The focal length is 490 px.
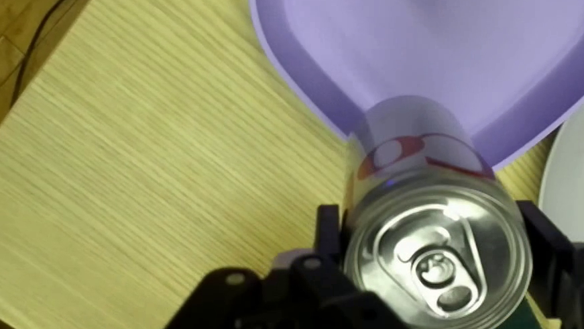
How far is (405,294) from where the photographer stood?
145 mm

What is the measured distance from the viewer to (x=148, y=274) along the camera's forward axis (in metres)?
0.34

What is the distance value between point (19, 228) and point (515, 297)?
0.31m

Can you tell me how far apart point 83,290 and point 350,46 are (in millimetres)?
241

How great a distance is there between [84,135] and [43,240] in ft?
0.26

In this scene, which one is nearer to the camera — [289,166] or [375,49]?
[375,49]

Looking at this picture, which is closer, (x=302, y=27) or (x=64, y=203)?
(x=302, y=27)

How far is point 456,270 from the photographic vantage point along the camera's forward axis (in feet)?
0.45

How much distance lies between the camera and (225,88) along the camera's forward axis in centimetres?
29.5

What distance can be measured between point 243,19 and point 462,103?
13.5 centimetres

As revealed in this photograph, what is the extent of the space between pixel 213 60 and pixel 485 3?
15.6 cm

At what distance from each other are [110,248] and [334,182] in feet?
0.51

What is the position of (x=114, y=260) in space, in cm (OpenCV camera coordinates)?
(-11.7, 6.5, 33.8)

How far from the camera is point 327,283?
4.45 inches

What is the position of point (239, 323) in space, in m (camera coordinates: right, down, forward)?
(-0.011, 0.034, 0.106)

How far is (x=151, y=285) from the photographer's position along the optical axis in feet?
1.12

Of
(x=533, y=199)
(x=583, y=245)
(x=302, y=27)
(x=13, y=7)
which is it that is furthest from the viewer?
(x=13, y=7)

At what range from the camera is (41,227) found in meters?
0.33

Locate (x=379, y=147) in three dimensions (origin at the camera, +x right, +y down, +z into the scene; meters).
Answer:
(0.032, -0.006, 0.174)

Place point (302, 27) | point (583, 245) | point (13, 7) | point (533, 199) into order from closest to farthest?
point (583, 245), point (302, 27), point (533, 199), point (13, 7)

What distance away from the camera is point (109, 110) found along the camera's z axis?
303 millimetres

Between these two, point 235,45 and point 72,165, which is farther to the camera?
point 72,165

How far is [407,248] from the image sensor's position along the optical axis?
14.2cm
